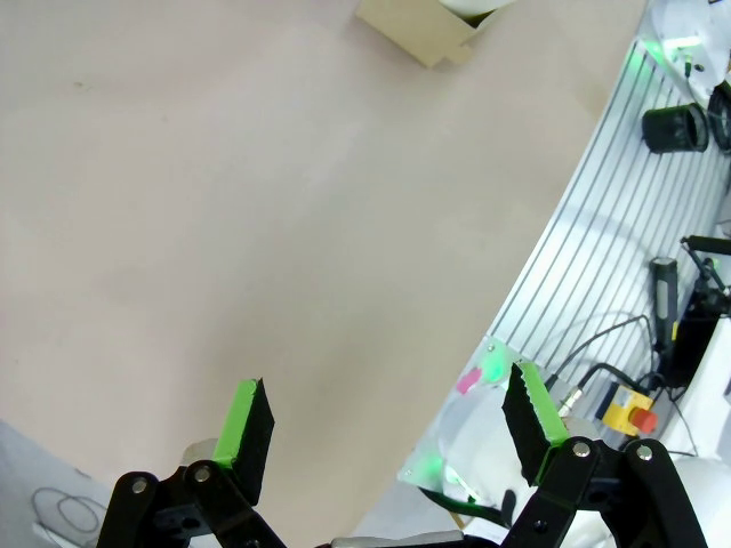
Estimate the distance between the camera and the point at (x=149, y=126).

about 11.3in

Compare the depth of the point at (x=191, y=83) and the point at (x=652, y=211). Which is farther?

the point at (x=652, y=211)

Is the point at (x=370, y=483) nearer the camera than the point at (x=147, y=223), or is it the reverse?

the point at (x=147, y=223)

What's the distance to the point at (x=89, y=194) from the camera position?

about 11.2in

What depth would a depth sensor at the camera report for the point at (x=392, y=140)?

about 13.1in

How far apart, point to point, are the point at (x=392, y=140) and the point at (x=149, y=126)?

about 8.0in

